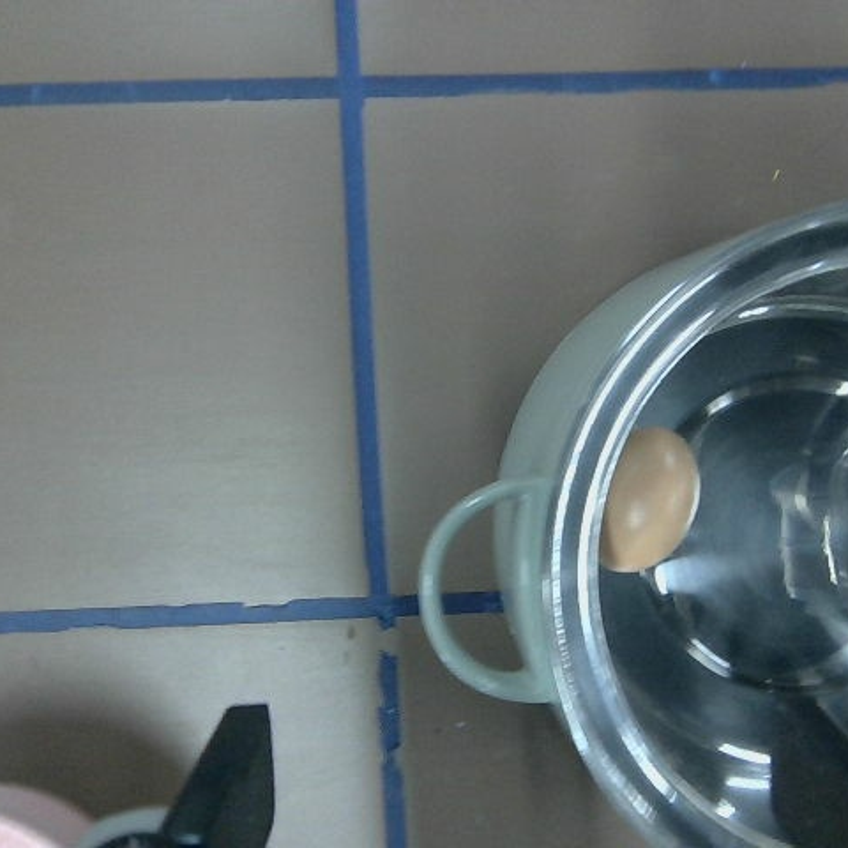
(1) What is the depth gap between the gripper fingertips and the brown egg, along the approach direction only?
Options: 25.2 cm | 14.7 cm
Solution: 14.7 cm
(2) What's the lateral misalignment of the brown egg relative to the jaws?
Options: right: 6.1 cm | left: 6.1 cm
Solution: right: 6.1 cm
